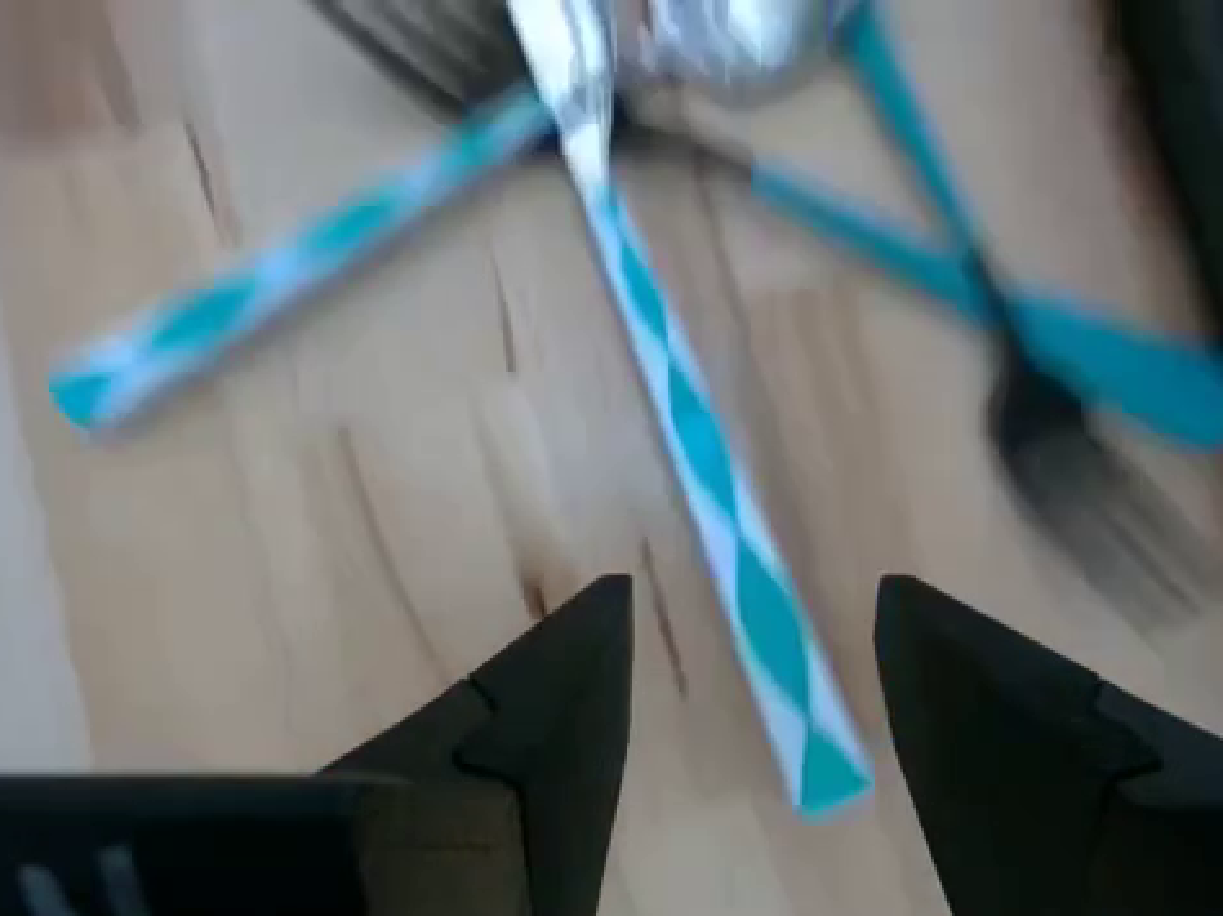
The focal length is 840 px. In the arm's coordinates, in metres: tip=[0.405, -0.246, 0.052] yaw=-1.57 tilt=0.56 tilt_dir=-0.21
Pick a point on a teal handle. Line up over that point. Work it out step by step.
Teal handle: pixel (189, 331)
Spot straight below the gripper: (704, 614)
Gap right in the picture ≈ -0.091 m
Gap up in the picture ≈ 0.047 m
Picture right, in the arm's axes = (cos(yaw), sin(yaw)) = (cos(-1.57), sin(-1.57)) = (0.001, -1.000)
Picture up, in the arm's axes = (-sin(yaw), cos(yaw)) = (1.000, 0.001)
Move = gap right × picture right + gap up × picture up = -0.091 × (0.001, -1.000) + 0.047 × (1.000, 0.001) = (0.047, 0.091) m
Goal = tip + move = (0.405, -0.246) + (0.047, 0.091) = (0.452, -0.155) m
Distance to move = √(0.047² + 0.091²) = 0.102 m
Lined up to begin with (within 0.02 m)? 0.102 ≥ 0.02, so no
